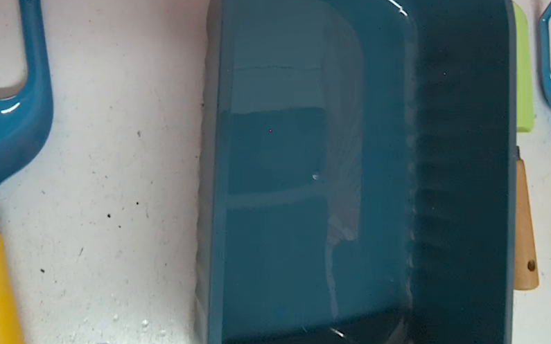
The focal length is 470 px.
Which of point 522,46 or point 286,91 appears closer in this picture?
point 286,91

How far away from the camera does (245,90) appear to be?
24.8 cm

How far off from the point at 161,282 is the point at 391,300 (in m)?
0.14

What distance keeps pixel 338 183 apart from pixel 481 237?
80 mm

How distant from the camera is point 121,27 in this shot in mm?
220

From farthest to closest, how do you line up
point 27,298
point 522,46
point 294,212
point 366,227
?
point 522,46, point 366,227, point 294,212, point 27,298

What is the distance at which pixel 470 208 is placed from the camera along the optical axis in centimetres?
26.9

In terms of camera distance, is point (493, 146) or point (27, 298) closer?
point (27, 298)

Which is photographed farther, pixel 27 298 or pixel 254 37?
pixel 254 37

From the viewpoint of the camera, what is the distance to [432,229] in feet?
0.96

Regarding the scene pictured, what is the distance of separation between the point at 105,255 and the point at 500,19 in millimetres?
232

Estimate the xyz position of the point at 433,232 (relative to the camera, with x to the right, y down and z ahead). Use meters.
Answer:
(0.094, 0.032, 0.291)

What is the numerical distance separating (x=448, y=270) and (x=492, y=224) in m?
0.04

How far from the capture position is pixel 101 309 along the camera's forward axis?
0.751ft

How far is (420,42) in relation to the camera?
0.29 metres

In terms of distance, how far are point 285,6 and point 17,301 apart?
0.631 ft

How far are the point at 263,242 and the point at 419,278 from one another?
4.16 inches

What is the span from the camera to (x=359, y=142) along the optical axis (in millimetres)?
283

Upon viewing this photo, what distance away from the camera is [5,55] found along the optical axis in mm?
199

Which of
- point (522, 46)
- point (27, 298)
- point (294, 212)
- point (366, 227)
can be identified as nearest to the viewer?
point (27, 298)

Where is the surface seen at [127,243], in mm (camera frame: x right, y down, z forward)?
(-74, 32, 231)

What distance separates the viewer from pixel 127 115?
0.23 meters

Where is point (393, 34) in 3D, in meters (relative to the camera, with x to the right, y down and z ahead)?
(0.073, -0.081, 0.287)
